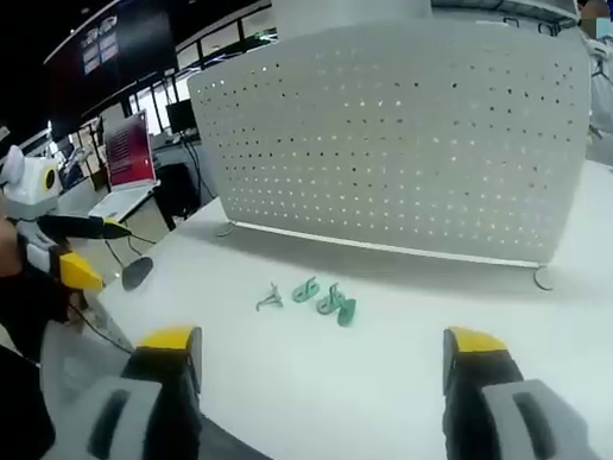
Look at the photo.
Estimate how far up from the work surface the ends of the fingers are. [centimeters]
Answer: 18.6 cm
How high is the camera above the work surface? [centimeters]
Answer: 29.9 cm
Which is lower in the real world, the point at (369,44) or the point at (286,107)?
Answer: The point at (286,107)
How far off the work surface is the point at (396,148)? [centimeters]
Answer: 19.0 cm
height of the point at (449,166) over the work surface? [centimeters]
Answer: 16.8 cm
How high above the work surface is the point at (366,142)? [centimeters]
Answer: 19.8 cm
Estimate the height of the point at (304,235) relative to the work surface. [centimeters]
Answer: 0.0 cm
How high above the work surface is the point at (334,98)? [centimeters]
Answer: 26.8 cm
